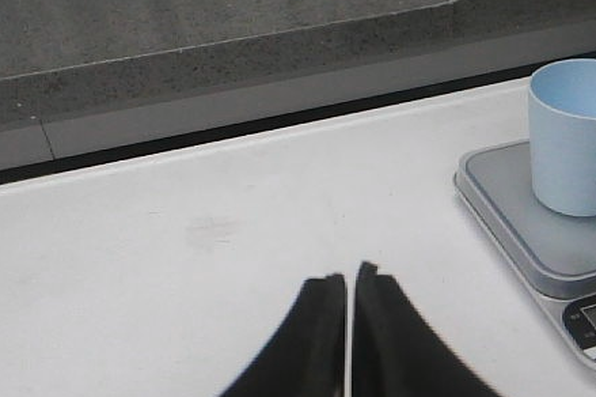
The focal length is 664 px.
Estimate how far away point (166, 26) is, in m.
0.598
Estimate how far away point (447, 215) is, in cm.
50.6
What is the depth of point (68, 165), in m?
0.596
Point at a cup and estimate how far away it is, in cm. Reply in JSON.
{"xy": [589, 134], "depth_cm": 38.7}
